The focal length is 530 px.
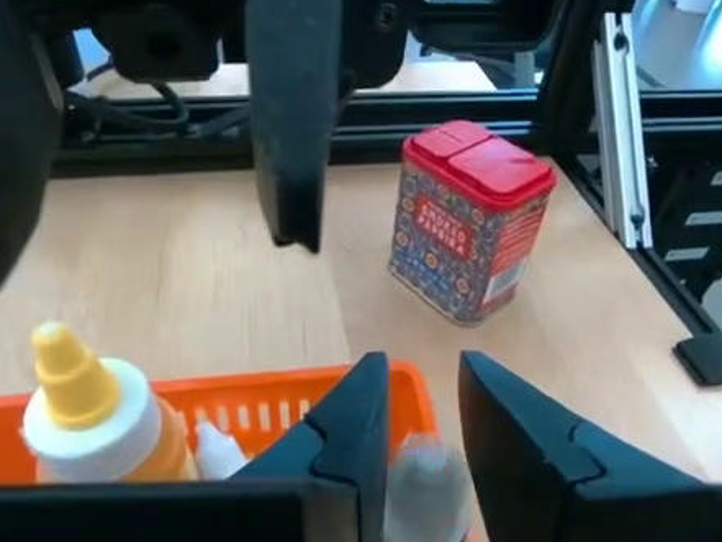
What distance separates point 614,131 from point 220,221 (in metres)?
0.260

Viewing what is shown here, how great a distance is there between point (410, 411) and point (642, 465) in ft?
0.406

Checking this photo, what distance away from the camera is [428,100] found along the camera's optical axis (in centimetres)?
42.0

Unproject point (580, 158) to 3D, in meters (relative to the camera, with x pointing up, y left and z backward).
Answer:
(0.088, -0.170, -0.408)

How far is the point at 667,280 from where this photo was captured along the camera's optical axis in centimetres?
31.4

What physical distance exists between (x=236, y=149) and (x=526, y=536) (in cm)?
33.3

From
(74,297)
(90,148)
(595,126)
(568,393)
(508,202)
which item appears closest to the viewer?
(508,202)

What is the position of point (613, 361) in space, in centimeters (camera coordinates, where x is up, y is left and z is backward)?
(-4.6, -12.9, -26.6)

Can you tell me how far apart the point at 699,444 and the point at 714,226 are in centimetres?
32.3

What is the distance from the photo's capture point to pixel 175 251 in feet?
1.007

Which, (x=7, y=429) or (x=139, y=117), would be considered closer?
(x=7, y=429)

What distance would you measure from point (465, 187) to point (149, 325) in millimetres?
168

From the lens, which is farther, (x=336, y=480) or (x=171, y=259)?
(x=171, y=259)

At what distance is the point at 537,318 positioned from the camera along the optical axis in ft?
0.934

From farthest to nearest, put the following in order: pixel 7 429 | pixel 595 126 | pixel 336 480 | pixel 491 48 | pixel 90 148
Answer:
1. pixel 595 126
2. pixel 90 148
3. pixel 7 429
4. pixel 491 48
5. pixel 336 480

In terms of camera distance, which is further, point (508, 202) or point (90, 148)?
point (90, 148)

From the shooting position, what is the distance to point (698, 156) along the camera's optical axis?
427mm

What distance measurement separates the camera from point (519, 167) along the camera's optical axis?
23.7 centimetres

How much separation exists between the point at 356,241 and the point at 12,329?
0.608 feet

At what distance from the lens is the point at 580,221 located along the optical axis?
0.352 m

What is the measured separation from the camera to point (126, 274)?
29.1 cm

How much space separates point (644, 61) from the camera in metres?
2.876

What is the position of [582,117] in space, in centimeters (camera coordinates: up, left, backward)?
(11.3, -16.3, -38.7)
